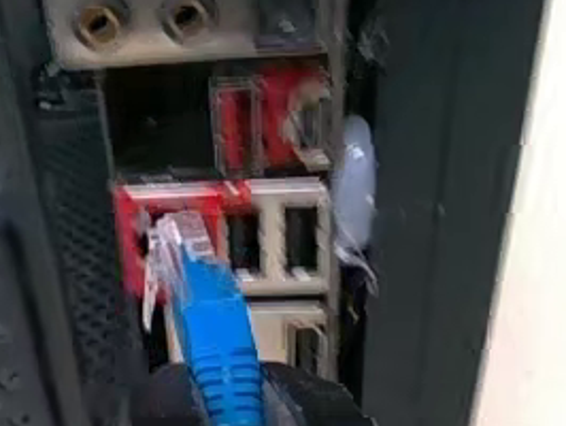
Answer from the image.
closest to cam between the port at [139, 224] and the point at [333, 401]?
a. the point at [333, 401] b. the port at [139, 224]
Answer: a
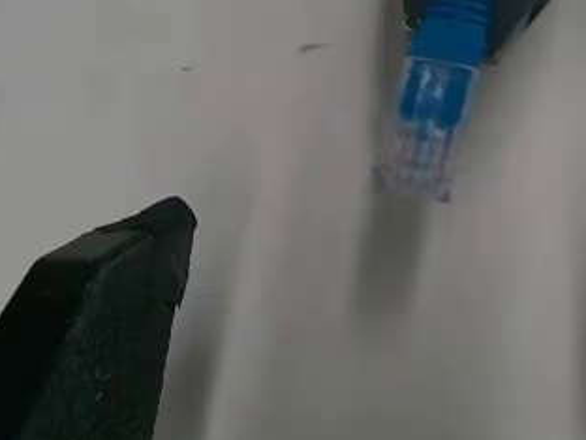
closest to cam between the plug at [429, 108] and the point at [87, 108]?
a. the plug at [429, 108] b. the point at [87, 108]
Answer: a
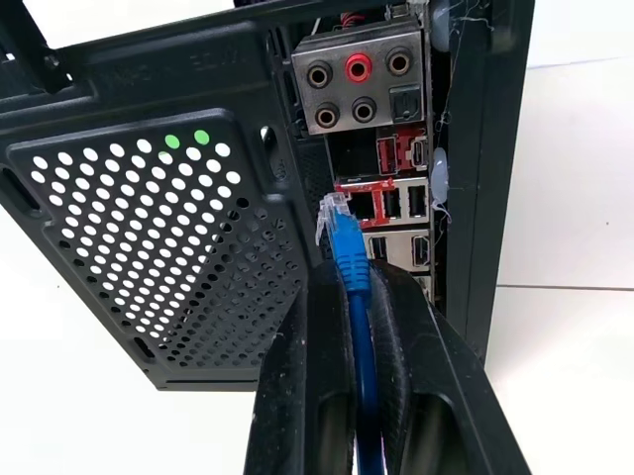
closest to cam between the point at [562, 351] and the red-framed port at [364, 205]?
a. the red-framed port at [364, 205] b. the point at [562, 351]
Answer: a
